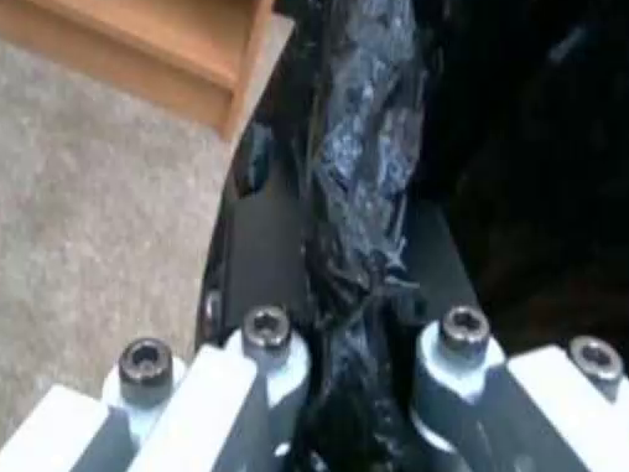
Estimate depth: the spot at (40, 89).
25.5 inches
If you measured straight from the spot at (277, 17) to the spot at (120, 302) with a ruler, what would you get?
22.0 inches
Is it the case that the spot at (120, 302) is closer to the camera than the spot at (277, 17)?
Yes
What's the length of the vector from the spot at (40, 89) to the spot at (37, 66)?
1.4 inches
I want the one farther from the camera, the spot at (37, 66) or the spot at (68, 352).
The spot at (37, 66)
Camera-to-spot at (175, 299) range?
22.2 inches
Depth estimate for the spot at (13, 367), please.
18.0 inches
